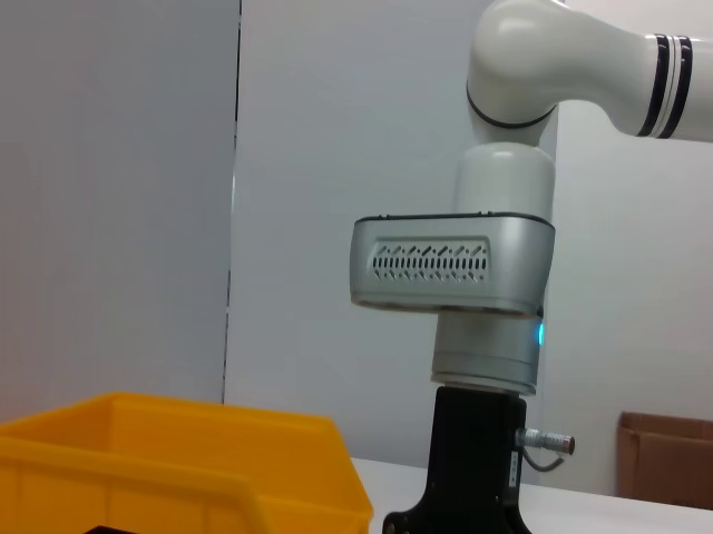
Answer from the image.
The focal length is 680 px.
farther item, the surface at 411,132 vs the surface at 712,317 = the surface at 712,317
the surface at 46,116 compared to the surface at 666,394, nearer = the surface at 46,116
the surface at 635,465 or the surface at 58,218 farther away = the surface at 635,465
the surface at 227,298 z-depth = 868 millimeters
